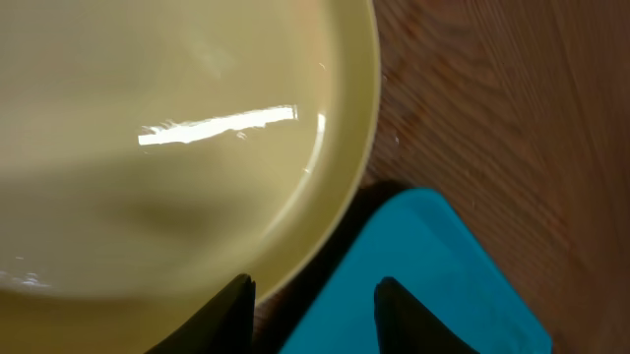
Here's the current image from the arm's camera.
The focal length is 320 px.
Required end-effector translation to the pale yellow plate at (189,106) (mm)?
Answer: left 47 mm; up 43 mm; forward 49 mm
